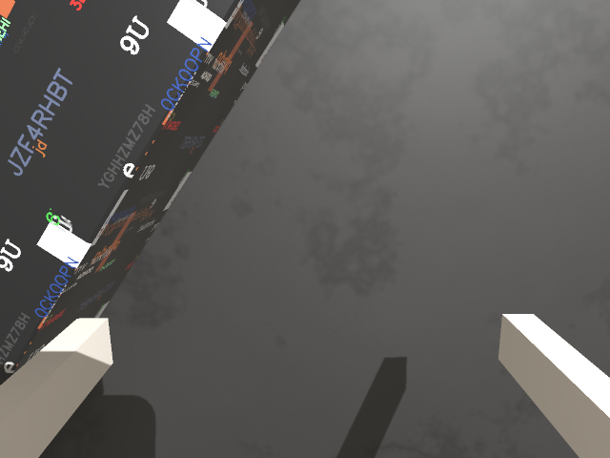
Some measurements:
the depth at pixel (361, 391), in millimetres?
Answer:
174
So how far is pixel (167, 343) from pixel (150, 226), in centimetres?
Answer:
4.8
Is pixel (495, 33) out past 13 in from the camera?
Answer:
no
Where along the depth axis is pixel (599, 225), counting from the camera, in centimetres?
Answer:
16.0
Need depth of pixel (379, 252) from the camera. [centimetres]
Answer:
16.4
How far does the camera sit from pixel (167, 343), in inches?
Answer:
6.8
